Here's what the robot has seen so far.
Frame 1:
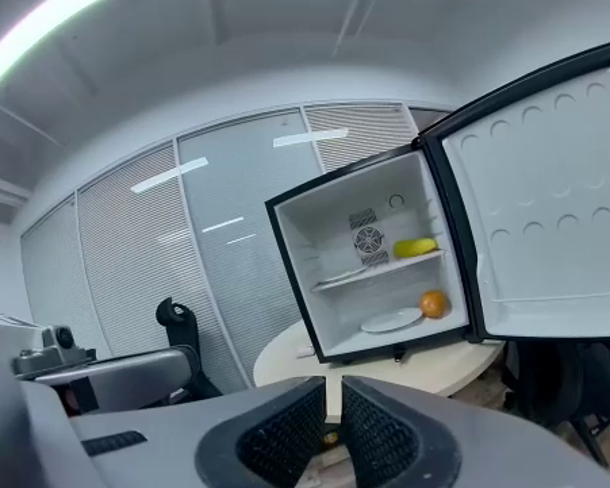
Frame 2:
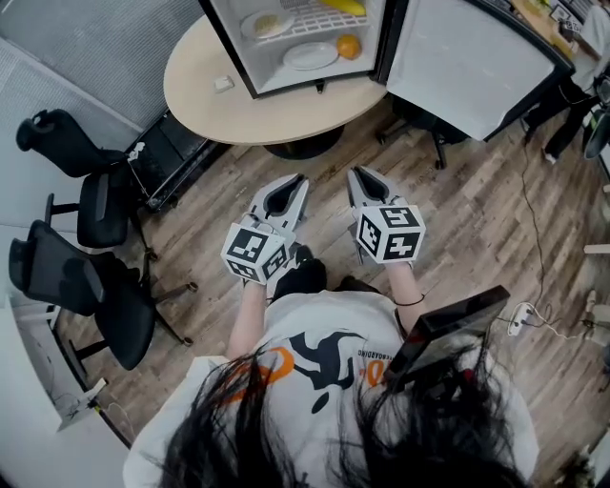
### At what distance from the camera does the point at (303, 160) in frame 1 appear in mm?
1658 millimetres.

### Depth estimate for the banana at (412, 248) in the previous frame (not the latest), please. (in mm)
503 millimetres.

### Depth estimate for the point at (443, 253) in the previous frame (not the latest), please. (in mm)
415 millimetres.

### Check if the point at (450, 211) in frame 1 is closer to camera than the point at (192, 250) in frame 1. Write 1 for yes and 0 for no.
1

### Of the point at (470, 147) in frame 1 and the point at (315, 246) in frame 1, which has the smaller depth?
The point at (470, 147) in frame 1.

